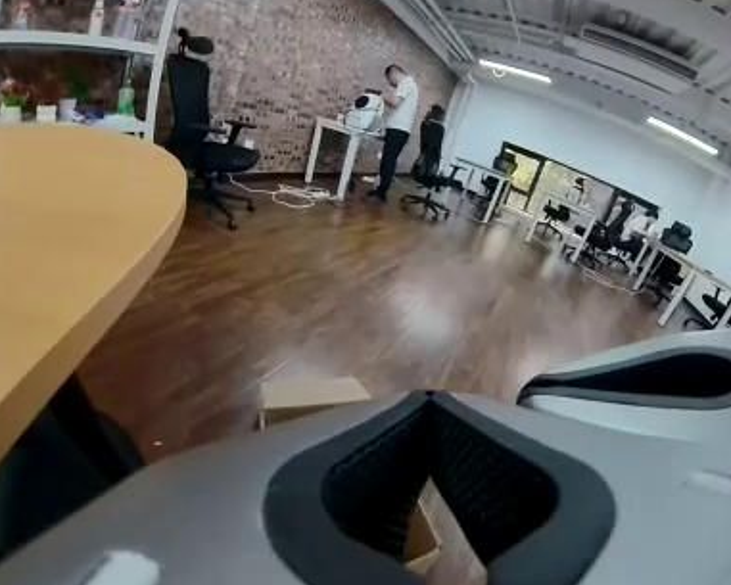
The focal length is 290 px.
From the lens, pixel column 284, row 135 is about 110.0 in away.
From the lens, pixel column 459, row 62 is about 162.2 in away.
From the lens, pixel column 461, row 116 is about 196.5 in away.
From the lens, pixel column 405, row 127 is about 107.7 in away.
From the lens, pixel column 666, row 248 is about 91.4 in away.
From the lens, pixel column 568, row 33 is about 84.8 in away.
